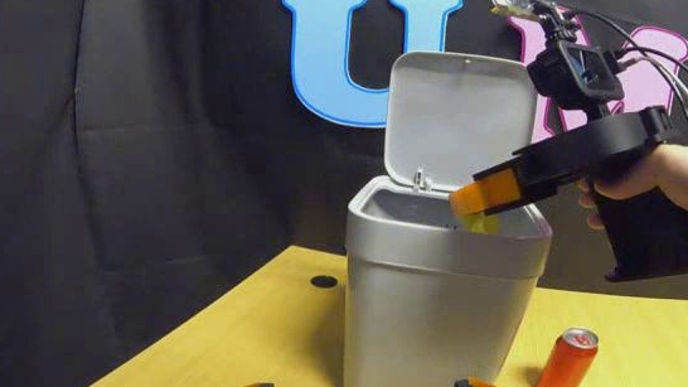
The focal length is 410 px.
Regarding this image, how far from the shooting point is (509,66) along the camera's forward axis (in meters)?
0.463

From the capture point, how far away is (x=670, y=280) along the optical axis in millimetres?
680

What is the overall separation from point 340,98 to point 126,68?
446mm

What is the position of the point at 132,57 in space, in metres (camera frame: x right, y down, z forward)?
(-0.433, -0.313, 0.697)

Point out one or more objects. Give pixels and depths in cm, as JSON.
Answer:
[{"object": "can", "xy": [568, 363], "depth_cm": 43.0}]

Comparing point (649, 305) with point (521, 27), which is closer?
point (521, 27)

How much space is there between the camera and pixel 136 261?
833 mm

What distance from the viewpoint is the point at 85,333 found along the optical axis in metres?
0.738

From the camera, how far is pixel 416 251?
364mm

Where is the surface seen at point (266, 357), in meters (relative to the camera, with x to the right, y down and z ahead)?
(-0.120, 0.280, 0.554)

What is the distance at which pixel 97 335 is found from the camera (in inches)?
30.25

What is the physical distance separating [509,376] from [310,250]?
1.796 ft

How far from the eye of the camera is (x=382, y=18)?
2.173 ft

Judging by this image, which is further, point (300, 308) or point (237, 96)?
point (237, 96)

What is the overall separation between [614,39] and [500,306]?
582 millimetres

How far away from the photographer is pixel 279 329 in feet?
2.072

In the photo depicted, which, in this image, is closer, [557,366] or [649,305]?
[557,366]

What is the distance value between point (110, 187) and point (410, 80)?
64.1 centimetres
